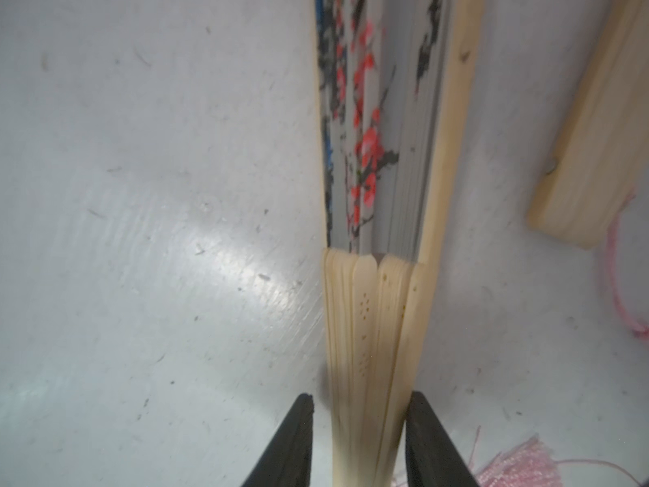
**You're looking through the wrist camera. How would you move to aim straight at the pink tassel near (526, 468)? Give it in mm.**
76 millimetres to the right / 33 millimetres down

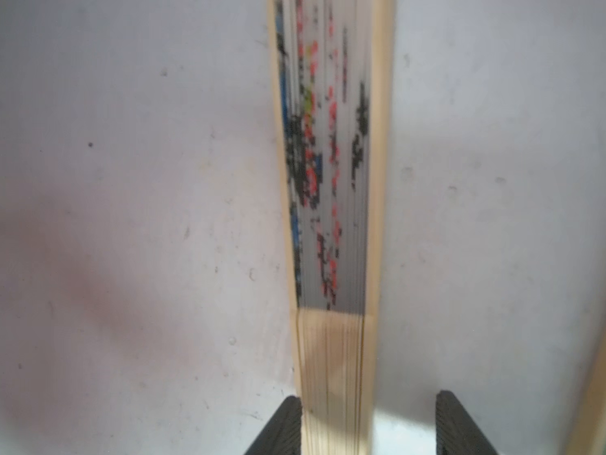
**You're looking through the wrist camera. How would you move to aim straight at the fan near (334, 360)? Give it in mm.**
2 millimetres to the left / 10 millimetres up

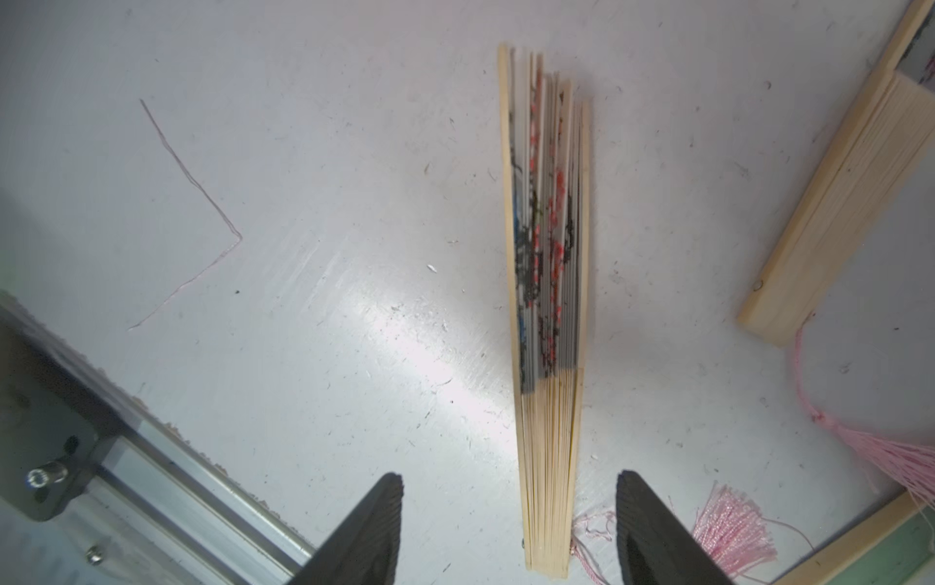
**You're looking through the wrist camera. How would you move to aim straight at the pink tassel near (734, 526)? Give it in mm.**
127 millimetres to the right / 78 millimetres down

